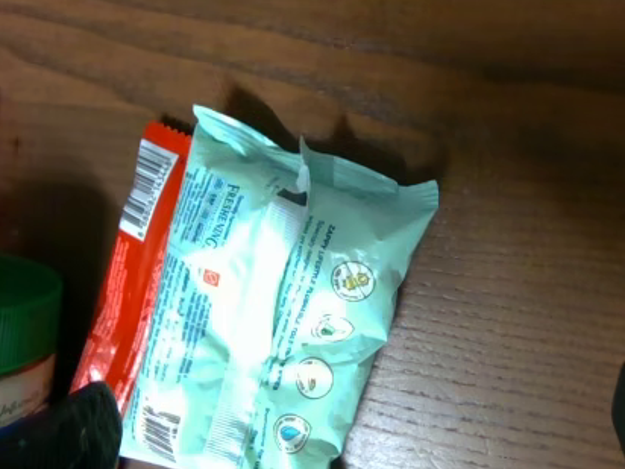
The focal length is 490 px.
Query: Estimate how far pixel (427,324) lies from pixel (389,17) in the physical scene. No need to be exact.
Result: They're about 10 cm apart.
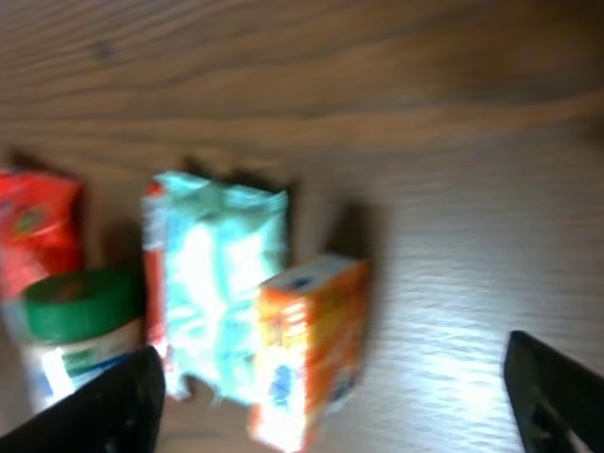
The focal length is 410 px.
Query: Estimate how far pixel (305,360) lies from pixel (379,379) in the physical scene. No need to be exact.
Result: They're about 6 cm apart.
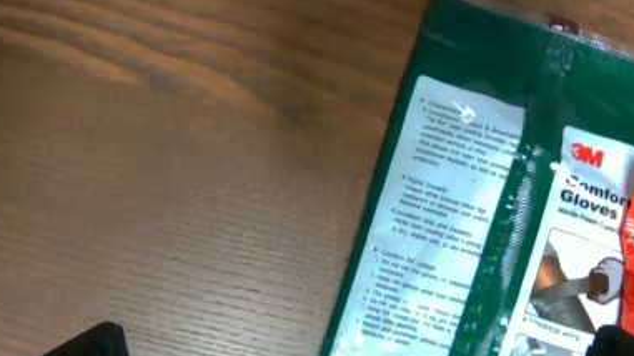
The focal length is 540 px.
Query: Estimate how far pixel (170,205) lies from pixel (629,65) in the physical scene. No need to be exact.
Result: They're about 22 cm apart.
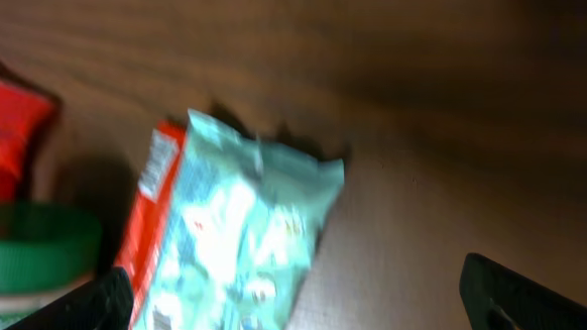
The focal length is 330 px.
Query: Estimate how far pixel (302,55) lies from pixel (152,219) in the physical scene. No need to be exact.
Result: They're about 12 cm apart.
